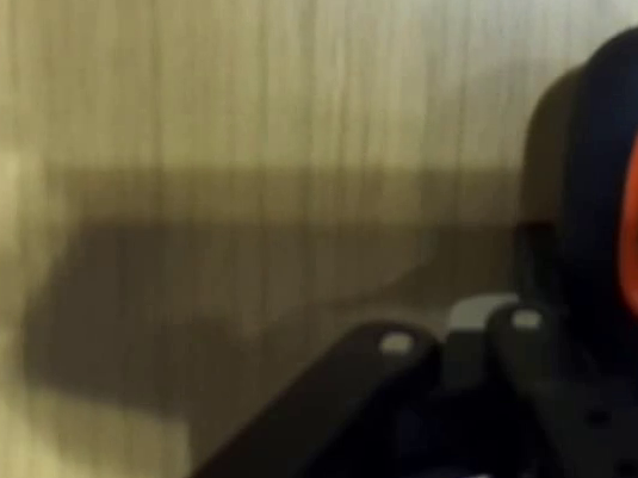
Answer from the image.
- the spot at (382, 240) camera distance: 17.4 centimeters
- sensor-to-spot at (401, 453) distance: 11.9 centimeters
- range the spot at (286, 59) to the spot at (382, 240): 4.0 centimeters
